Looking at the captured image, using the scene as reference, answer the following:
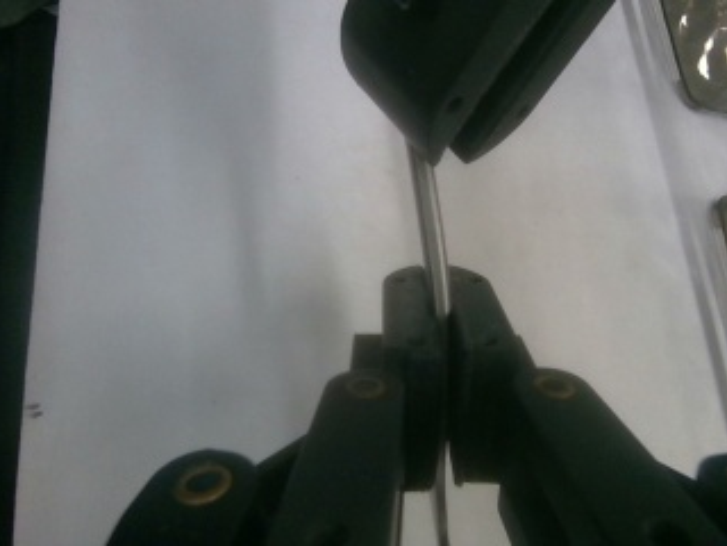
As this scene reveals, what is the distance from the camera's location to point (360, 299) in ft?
0.452

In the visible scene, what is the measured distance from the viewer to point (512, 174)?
171 millimetres

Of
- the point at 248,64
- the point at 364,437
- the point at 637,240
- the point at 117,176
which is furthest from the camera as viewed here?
the point at 637,240

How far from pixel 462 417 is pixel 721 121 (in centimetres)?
24.3

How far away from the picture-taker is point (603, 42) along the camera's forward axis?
21.1cm

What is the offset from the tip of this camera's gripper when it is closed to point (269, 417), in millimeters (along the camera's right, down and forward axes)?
(-37, 28, 9)

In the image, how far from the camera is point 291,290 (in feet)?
0.430

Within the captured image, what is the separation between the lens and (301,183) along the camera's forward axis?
140 millimetres

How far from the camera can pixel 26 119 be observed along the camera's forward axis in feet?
0.399

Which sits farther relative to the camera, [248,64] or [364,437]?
[248,64]

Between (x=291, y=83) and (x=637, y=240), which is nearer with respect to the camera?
(x=291, y=83)

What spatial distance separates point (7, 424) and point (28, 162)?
0.194 feet

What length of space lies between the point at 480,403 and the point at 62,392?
0.289 feet

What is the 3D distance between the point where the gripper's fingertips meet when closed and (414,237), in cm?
4.1

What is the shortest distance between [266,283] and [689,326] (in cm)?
16.3

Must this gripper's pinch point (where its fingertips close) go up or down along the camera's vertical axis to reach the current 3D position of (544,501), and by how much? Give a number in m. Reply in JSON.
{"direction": "down", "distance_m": 0.021}

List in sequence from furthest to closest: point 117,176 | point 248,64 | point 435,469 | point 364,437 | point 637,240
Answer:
point 637,240 → point 248,64 → point 117,176 → point 435,469 → point 364,437

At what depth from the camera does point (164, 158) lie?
128 millimetres

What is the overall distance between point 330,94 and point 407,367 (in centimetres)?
10.5

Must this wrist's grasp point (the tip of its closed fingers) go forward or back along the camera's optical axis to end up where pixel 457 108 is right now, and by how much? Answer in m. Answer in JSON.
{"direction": "back", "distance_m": 0.044}

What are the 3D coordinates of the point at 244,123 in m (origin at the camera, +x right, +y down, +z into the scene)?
(-0.033, -0.041, 0.138)

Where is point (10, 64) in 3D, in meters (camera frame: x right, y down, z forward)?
(-0.086, -0.051, 0.123)

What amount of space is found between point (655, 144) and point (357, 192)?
0.475 ft

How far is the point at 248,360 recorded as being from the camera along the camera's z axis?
0.123 meters

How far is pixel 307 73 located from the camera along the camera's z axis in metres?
0.150

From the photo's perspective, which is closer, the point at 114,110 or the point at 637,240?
the point at 114,110

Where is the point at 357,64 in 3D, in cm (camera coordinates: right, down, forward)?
(-0.1, -3.1, 7.3)
